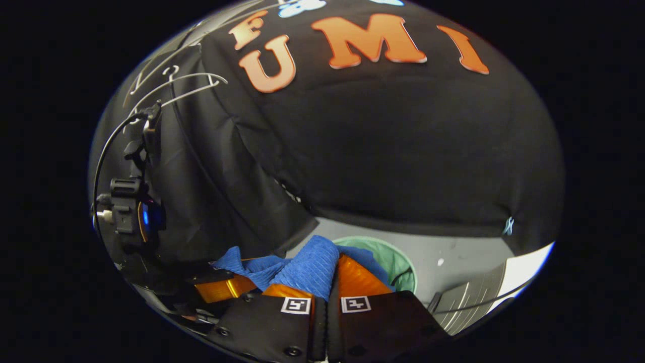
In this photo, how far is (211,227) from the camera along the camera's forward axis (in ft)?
2.382

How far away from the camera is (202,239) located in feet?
2.225

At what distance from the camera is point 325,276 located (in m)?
0.098

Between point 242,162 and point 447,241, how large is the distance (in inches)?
54.01

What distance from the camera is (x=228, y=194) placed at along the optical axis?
82.0 centimetres

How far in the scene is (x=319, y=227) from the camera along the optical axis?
42.57 inches

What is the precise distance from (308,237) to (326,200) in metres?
0.334

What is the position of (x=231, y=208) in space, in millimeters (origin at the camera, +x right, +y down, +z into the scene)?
(-540, 156, 818)

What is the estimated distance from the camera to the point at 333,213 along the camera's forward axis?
3.447 ft

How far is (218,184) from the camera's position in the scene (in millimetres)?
775

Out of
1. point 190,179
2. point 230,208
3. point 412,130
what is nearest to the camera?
point 412,130

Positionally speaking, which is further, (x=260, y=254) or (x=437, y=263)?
(x=260, y=254)

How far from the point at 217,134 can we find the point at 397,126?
91.7 cm

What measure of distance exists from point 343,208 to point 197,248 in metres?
0.967

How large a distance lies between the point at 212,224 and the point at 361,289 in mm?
938

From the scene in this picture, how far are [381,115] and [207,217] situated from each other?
1.017 metres

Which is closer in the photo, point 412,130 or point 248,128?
point 412,130

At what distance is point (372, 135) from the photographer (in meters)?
0.595

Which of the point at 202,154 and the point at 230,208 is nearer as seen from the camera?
the point at 202,154

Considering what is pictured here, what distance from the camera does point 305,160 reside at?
0.839m

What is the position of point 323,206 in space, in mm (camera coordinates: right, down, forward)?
(-5, 159, 1061)

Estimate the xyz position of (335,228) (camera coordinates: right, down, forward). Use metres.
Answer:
(0.080, 0.328, 1.036)

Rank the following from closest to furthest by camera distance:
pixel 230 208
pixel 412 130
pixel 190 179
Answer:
pixel 412 130, pixel 190 179, pixel 230 208
